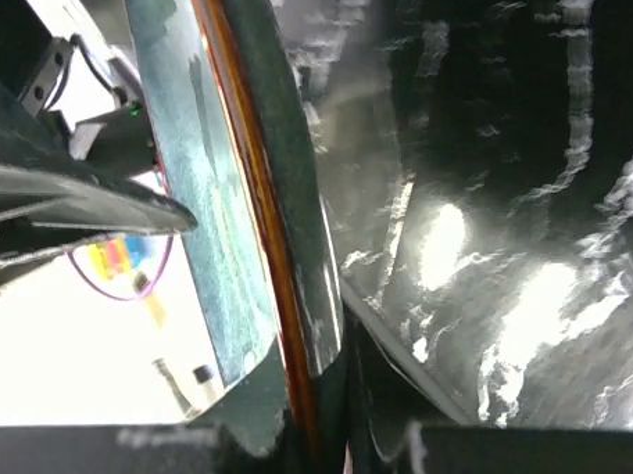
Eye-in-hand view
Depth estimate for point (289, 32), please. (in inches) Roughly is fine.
Point (289, 32) sits about 10 in away.

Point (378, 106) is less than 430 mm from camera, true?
yes

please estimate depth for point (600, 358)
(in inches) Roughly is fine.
About 7 in from the camera.

